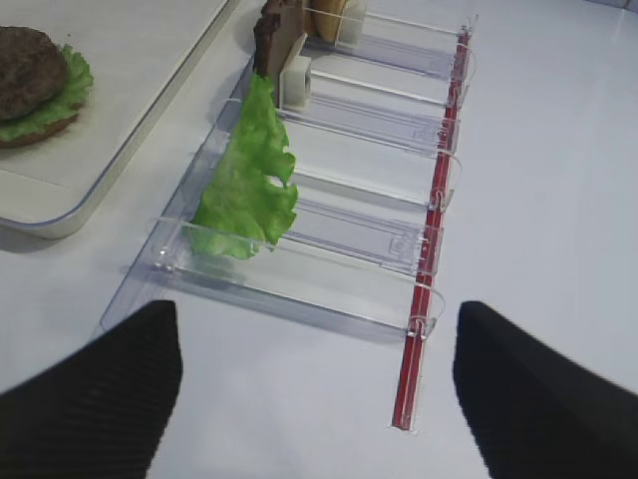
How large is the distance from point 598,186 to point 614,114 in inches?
3.84

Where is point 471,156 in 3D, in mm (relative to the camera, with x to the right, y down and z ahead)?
(122, -56, 398)

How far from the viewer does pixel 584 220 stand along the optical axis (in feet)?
1.21

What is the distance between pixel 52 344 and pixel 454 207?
0.28 metres

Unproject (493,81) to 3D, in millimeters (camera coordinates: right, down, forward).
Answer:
(161, -133, 457)

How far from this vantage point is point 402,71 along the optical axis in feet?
1.49

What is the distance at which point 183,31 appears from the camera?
45.7cm

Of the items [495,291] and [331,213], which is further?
[331,213]

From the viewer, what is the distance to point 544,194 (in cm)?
38.1

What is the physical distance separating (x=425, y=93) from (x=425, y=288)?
0.20 m

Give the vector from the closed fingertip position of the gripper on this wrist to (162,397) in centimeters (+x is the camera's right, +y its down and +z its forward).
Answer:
(-3.5, 1.3, -1.4)

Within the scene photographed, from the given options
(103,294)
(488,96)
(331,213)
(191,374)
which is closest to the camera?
(191,374)

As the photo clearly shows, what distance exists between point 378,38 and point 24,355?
0.40 metres

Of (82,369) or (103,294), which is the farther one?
(103,294)

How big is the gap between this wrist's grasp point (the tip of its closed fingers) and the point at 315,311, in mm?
187

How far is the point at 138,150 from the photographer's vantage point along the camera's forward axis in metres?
0.37

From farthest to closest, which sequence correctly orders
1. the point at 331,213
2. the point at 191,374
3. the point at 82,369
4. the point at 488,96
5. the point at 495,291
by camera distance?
1. the point at 488,96
2. the point at 331,213
3. the point at 495,291
4. the point at 191,374
5. the point at 82,369

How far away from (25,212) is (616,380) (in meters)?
0.39

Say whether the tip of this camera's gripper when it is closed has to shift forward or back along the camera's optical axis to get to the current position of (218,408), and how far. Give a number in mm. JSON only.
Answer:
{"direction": "forward", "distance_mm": 146}

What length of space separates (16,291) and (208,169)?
147 millimetres

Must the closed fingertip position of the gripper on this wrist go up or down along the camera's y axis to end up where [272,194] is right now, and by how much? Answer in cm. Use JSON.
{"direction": "up", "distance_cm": 4.2}

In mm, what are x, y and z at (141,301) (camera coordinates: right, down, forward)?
(-111, 48, 301)

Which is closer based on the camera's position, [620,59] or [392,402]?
[392,402]

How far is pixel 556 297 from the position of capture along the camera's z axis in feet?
1.07

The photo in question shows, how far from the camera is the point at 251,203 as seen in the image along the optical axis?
0.932 ft

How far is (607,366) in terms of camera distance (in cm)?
30.3

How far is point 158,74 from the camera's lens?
420 millimetres
